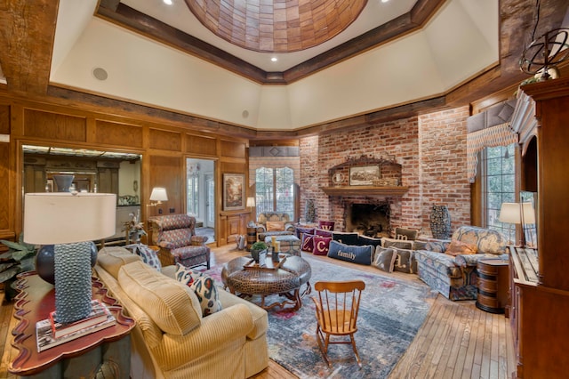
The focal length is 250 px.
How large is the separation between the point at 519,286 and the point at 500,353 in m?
1.13

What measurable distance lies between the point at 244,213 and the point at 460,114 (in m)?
5.54

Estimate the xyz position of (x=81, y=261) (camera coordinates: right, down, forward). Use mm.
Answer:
(-1241, 437, 1511)

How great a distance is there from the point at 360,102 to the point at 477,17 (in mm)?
2462

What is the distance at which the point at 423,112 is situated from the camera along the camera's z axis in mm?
4922

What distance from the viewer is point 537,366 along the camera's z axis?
1661mm

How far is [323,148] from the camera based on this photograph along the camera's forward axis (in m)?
6.77

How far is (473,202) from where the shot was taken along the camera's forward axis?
15.0 ft

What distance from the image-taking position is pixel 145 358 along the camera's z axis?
1.70 metres

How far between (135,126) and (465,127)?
6.46 m

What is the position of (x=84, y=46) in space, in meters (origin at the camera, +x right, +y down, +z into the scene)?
(-2.95, -2.11, 3.65)

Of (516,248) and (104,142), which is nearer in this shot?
(516,248)

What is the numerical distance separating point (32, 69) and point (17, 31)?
3.75 feet

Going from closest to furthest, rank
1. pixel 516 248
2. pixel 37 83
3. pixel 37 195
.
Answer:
pixel 37 195, pixel 516 248, pixel 37 83

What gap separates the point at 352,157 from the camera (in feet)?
20.3

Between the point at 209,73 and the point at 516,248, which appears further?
the point at 209,73

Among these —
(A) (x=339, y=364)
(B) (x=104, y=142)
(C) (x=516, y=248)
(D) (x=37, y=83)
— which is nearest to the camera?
(A) (x=339, y=364)

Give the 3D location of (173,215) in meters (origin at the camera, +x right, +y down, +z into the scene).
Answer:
(-2.26, 0.53, 5.04)

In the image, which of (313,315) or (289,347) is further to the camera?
(313,315)

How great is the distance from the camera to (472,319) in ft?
9.57

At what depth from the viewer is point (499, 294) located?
9.96 ft

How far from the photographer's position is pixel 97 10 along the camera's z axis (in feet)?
10.9

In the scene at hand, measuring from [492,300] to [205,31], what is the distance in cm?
571
